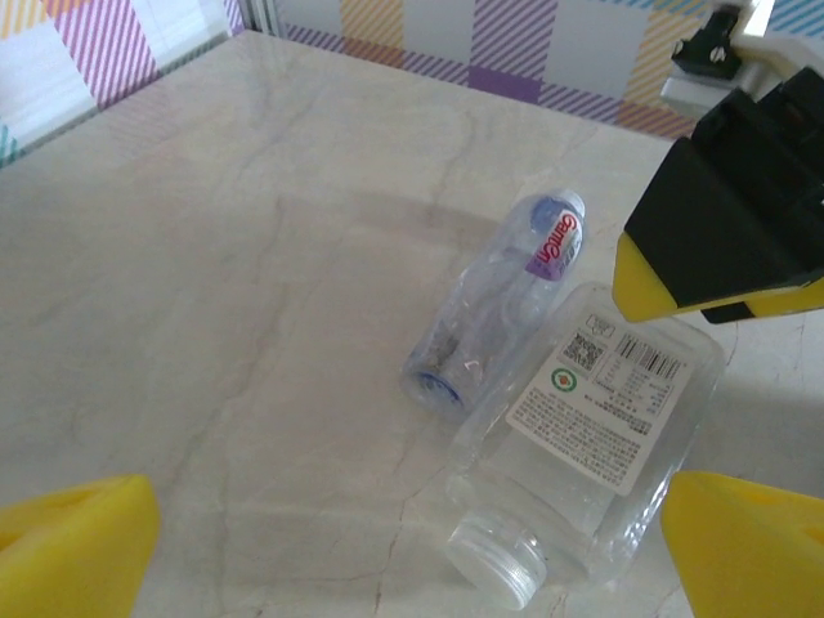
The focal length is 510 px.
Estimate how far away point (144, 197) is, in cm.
41.8
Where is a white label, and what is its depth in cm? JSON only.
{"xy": [596, 404], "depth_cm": 23.6}
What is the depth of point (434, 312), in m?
0.338
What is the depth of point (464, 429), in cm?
24.5
